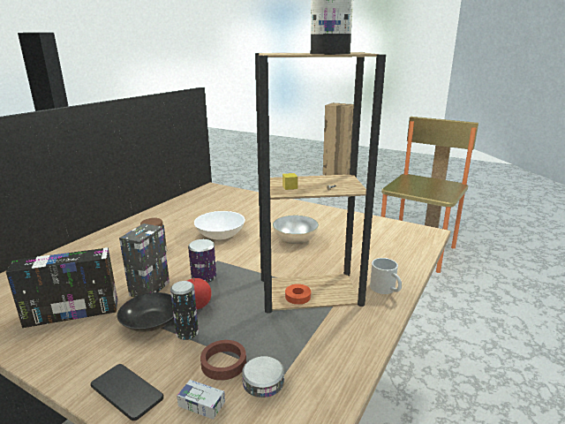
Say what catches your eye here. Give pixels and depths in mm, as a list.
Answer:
- box (201, 398): 790 mm
- bowl (295, 227): 1522 mm

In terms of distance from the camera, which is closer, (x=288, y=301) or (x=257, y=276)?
(x=288, y=301)

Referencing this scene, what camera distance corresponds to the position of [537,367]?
182.5 cm

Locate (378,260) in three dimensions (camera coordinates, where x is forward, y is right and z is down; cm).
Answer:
(119.3, 27.2, 13.7)

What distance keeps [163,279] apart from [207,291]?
0.183m

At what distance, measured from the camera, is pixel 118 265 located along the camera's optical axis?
1.313 meters

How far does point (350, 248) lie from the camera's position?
1.210 meters

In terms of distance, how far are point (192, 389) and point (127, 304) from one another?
35.2 cm

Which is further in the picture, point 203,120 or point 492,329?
point 492,329

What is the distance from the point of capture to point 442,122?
8.658 feet

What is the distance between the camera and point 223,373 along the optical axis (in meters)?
0.863

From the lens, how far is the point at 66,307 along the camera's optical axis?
1.044 meters

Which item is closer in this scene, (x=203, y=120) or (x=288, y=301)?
(x=288, y=301)

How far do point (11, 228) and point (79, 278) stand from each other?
42.6 centimetres

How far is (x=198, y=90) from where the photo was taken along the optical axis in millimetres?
1863

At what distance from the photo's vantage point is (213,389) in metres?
0.810

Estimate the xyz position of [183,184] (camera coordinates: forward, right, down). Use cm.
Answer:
(189.5, -44.9, -12.6)

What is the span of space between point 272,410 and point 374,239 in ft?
2.634
